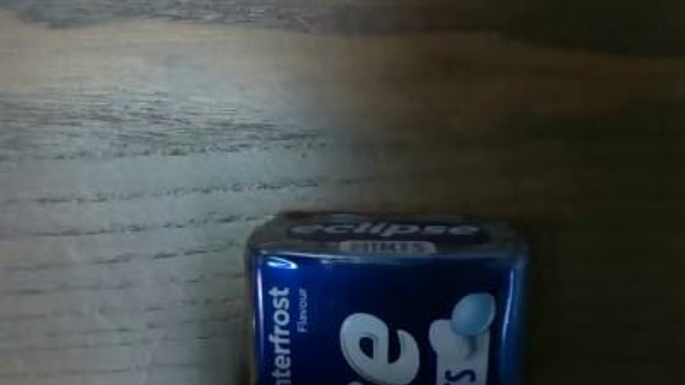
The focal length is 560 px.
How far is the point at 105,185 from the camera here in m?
0.098

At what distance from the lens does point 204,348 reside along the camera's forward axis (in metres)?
0.102

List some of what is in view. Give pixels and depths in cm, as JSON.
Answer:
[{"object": "blue mint tin", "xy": [391, 360], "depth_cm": 7.5}]

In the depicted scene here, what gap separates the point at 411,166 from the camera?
9.5cm

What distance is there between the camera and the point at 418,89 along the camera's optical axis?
3.68 inches

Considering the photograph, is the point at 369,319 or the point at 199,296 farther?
the point at 199,296

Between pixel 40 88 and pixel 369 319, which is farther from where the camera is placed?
pixel 40 88

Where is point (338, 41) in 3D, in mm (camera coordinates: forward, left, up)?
(93, 1, 24)

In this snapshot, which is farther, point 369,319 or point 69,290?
point 69,290

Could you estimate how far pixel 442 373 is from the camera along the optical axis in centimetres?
7.5

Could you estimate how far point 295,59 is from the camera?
94mm

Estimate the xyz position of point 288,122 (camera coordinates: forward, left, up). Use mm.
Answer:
(95, 9, 12)

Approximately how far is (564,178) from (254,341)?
0.058m

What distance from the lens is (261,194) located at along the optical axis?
97 millimetres

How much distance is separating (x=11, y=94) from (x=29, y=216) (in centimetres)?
2.1

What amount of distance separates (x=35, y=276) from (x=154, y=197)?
27mm

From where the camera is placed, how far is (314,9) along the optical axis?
9.2cm

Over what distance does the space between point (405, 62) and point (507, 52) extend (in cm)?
1.7
